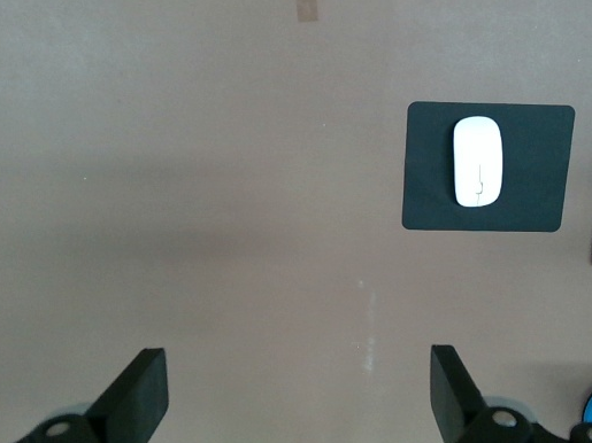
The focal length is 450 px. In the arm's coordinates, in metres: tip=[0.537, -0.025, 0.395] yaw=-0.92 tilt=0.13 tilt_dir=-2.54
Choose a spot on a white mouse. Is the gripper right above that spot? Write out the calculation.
White mouse: pixel (477, 135)
Where the gripper would land: (322, 165)
Gap right in the picture ≈ 0.189 m
Gap up in the picture ≈ 0.035 m
Picture right, in the arm's axes = (cos(yaw), sin(yaw)) = (cos(-0.92), sin(-0.92)) = (0.606, -0.796)
Picture up, in the arm's axes = (-sin(yaw), cos(yaw)) = (0.796, 0.606)
Move = gap right × picture right + gap up × picture up = 0.189 × (0.606, -0.796) + 0.035 × (0.796, 0.606) = (0.142, -0.129) m
Target = tip + move = (0.537, -0.025) + (0.142, -0.129) = (0.679, -0.154) m
Distance to move = √(0.142² + (-0.129)²) = 0.192 m
Lined up (within 0.02 m)? 0.192 ≥ 0.02, so no
